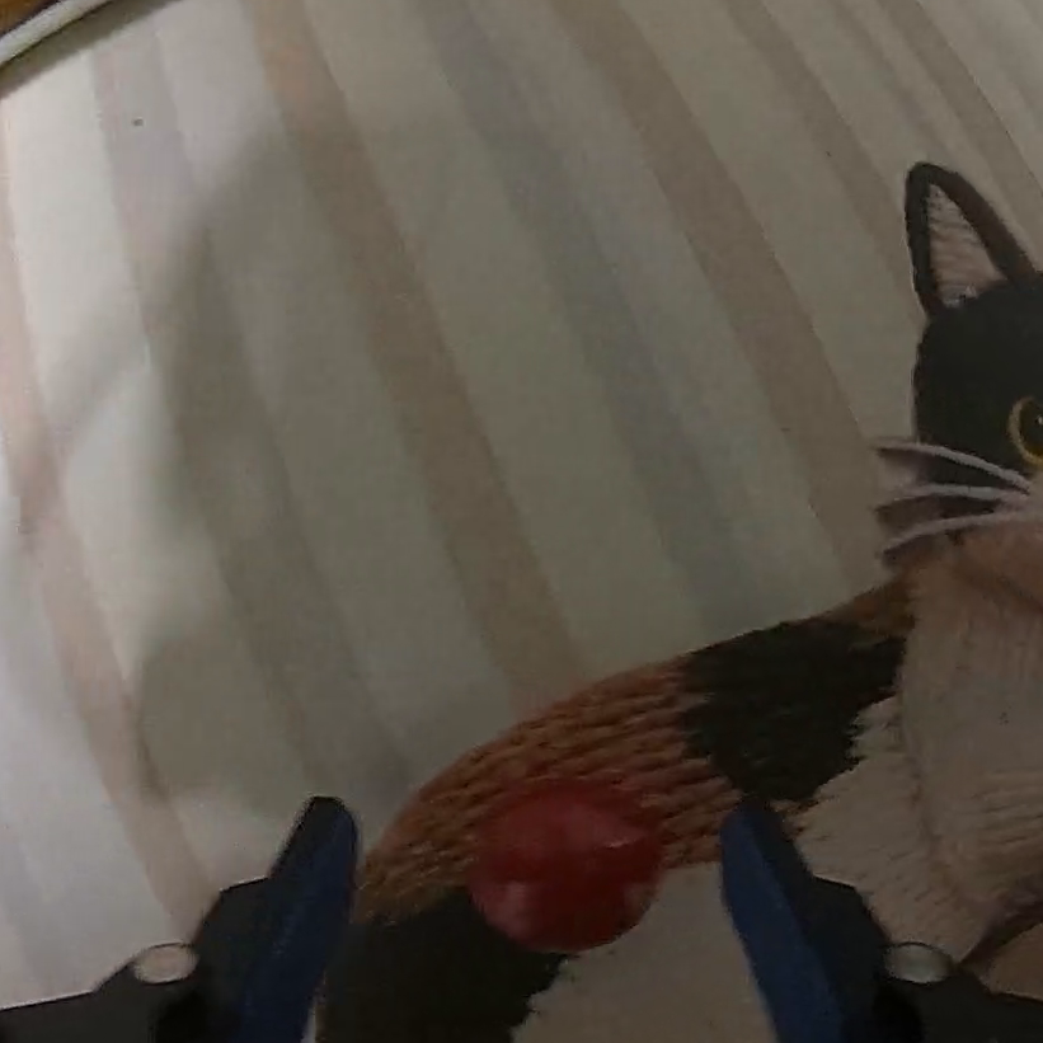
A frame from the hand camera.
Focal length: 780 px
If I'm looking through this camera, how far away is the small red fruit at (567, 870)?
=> About 4.4 inches from the camera.
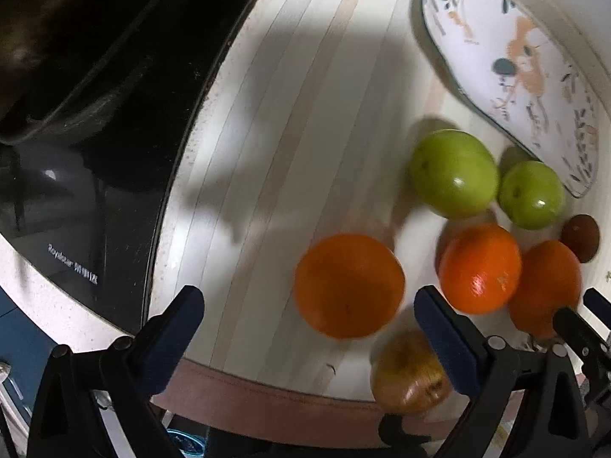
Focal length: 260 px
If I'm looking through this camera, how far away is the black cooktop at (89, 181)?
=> About 5.5 inches from the camera.
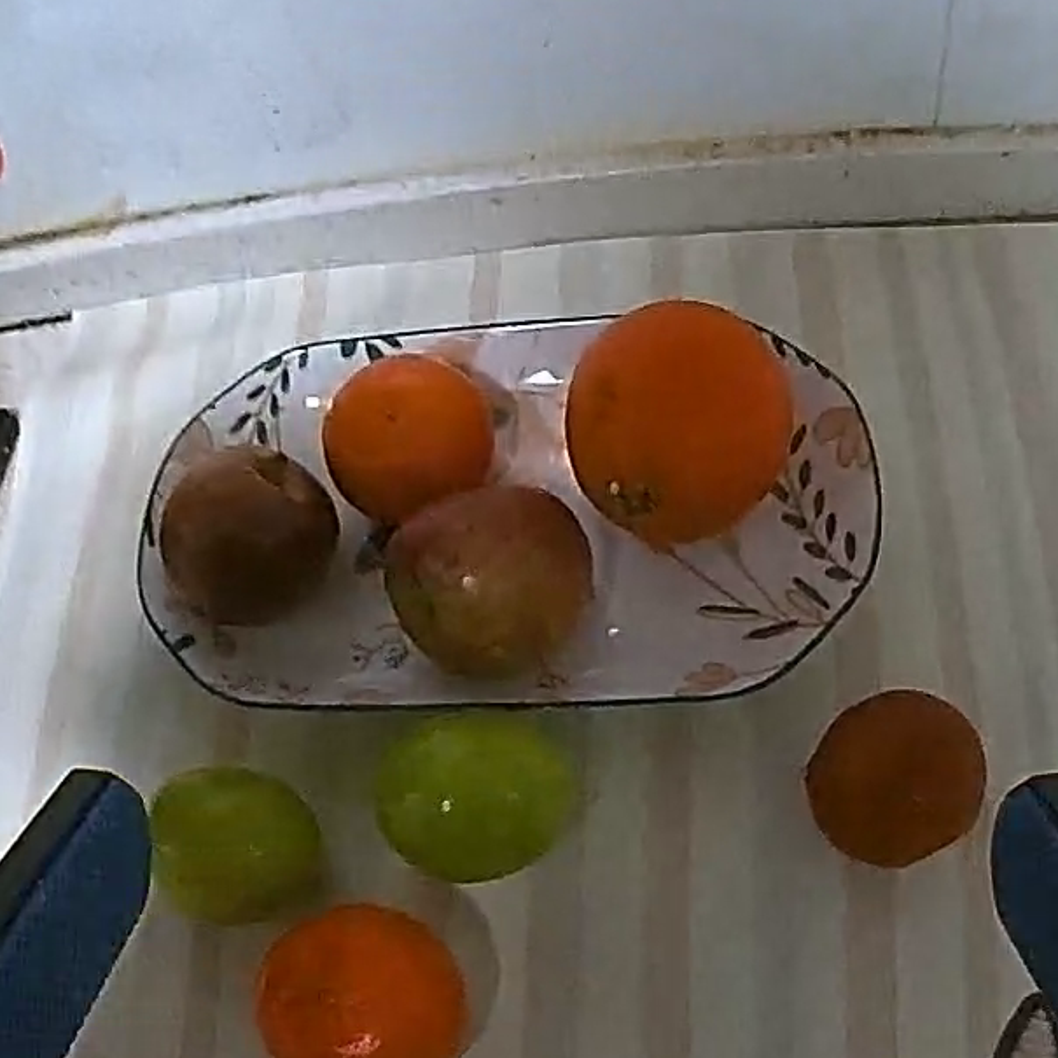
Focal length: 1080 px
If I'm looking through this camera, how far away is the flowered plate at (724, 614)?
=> About 14.6 inches from the camera.
